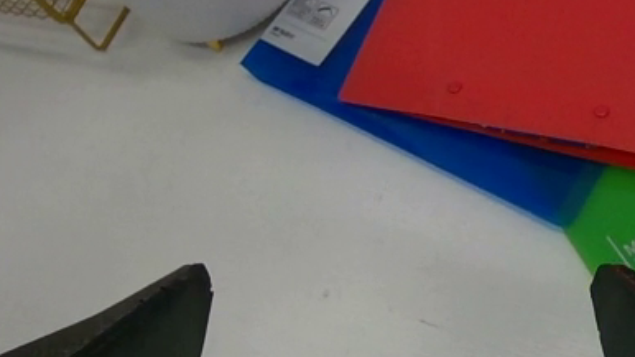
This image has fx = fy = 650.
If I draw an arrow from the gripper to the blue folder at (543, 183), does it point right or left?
right
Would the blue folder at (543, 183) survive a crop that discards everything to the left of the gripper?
yes
